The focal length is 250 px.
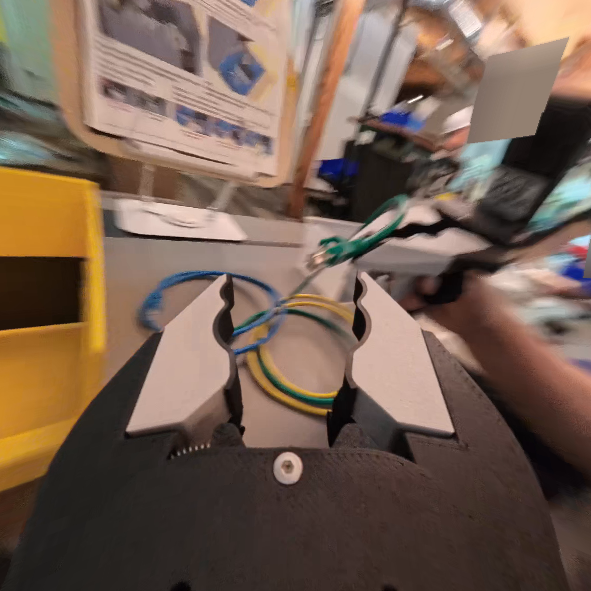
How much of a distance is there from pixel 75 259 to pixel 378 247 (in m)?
0.24

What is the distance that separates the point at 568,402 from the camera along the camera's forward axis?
26.5cm

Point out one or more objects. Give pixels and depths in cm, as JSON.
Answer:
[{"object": "green plug", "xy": [332, 252], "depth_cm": 14.2}]

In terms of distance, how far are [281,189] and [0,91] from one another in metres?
4.64

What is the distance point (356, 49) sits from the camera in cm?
424.5

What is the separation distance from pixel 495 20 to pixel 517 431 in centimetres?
555.1

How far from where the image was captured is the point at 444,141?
2.60 metres

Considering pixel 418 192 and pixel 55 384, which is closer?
pixel 55 384

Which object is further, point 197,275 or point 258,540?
point 197,275

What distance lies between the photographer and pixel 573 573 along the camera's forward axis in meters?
0.21

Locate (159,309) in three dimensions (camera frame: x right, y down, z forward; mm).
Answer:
(-166, 17, 302)

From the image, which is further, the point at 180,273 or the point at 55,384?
the point at 180,273

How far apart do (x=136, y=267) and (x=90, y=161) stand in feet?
9.60

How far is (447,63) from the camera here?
464.6 cm

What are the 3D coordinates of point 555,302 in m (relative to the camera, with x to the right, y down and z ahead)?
(1.121, 0.031, 1.071)

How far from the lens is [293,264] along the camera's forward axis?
0.52 metres

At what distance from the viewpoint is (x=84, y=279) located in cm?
22.7

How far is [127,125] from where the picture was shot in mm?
343
